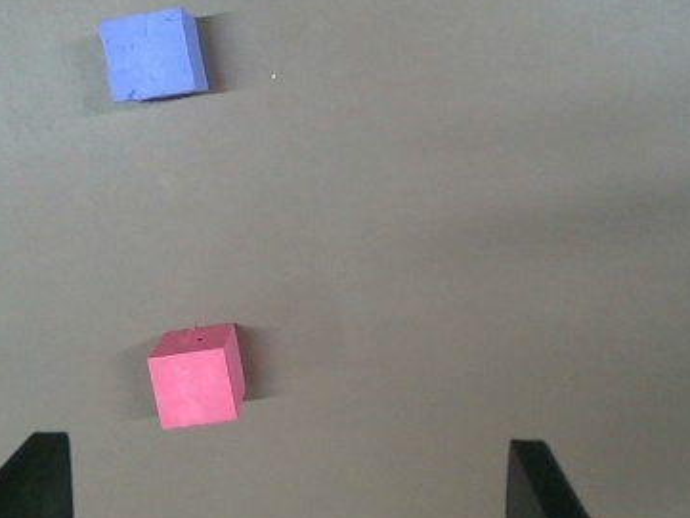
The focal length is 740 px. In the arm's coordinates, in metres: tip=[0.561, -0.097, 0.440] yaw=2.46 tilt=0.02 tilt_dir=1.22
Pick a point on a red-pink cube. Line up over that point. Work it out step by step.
Red-pink cube: pixel (192, 364)
Where the gripper would land: (321, 218)
Gap right in the image: about -0.100 m
Gap up in the image: about -0.103 m
Image right, in the arm's axes = (cos(yaw), sin(yaw)) = (cos(2.46), sin(2.46)) = (-0.777, 0.630)
Image up, in the arm's axes = (-sin(yaw), cos(yaw)) = (-0.630, -0.777)
Move = gap right * image right + gap up * image up = -0.100 * (-0.777, 0.630) + (-0.103) * (-0.630, -0.777) = (0.143, 0.017) m
Goal = tip + move = (0.561, -0.097) + (0.143, 0.017) = (0.704, -0.080) m
Length of the move = sqrt(0.143^2 + 0.017^2) = 0.144 m
Lined up to begin with (within 0.02 m)? 0.144 >= 0.02, so no
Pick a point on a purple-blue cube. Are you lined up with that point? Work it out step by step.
Purple-blue cube: pixel (153, 58)
Where the gripper would land: (321, 218)
Gap right in the image: about -0.116 m
Gap up in the image: about 0.127 m
Image right, in the arm's axes = (cos(yaw), sin(yaw)) = (cos(2.46), sin(2.46)) = (-0.777, 0.630)
Image up, in the arm's axes = (-sin(yaw), cos(yaw)) = (-0.630, -0.777)
Move = gap right * image right + gap up * image up = -0.116 * (-0.777, 0.630) + 0.127 * (-0.630, -0.777) = (0.010, -0.172) m
Goal = tip + move = (0.561, -0.097) + (0.010, -0.172) = (0.571, -0.269) m
Length of the move = sqrt(0.010^2 + (-0.172)^2) = 0.172 m
Lined up (within 0.02 m)? 0.172 >= 0.02, so no
